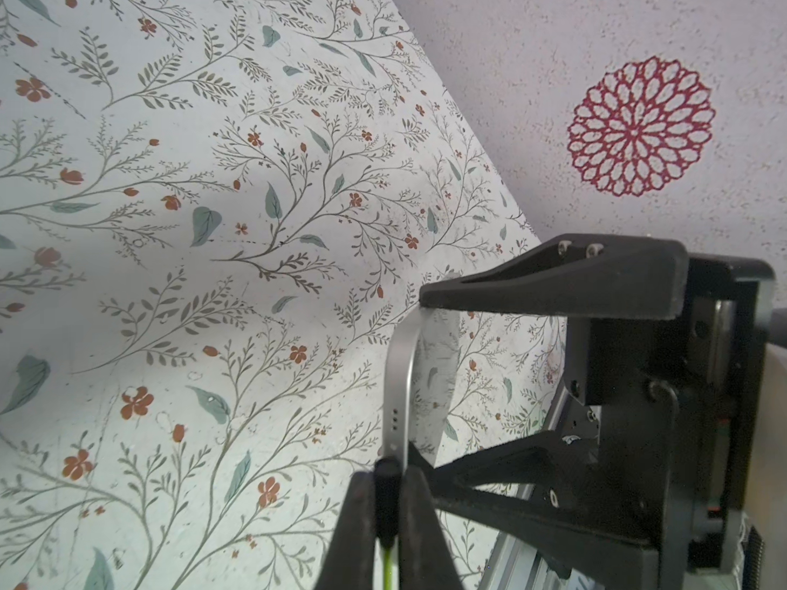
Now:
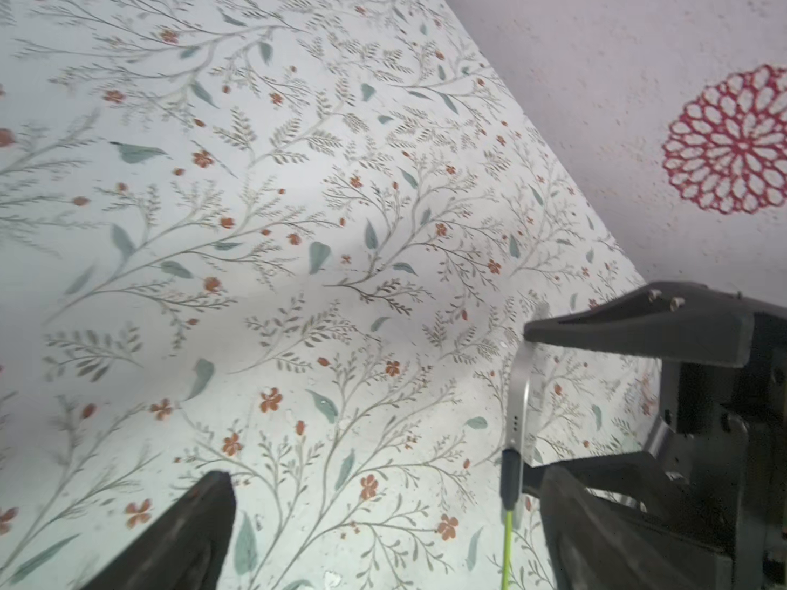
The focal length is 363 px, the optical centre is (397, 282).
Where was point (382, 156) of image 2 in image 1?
[288, 112]
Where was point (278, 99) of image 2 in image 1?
[150, 27]
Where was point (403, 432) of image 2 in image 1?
[310, 424]
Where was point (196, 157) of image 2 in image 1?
[20, 86]
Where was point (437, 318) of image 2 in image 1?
[350, 297]
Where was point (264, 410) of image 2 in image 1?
[126, 416]
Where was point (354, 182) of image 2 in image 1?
[253, 139]
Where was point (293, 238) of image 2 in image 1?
[170, 201]
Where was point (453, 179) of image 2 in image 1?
[370, 146]
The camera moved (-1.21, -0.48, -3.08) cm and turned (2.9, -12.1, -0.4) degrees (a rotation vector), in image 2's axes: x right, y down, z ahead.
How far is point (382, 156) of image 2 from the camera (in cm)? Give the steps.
In image 1: (288, 112)
Lens distortion: small, but non-square pixels can throw off triangulation
Depth ≈ 39.3 cm
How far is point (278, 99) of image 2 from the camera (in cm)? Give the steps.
In image 1: (150, 27)
Lens distortion: small, but non-square pixels can throw off triangulation
Depth ≈ 36.1 cm
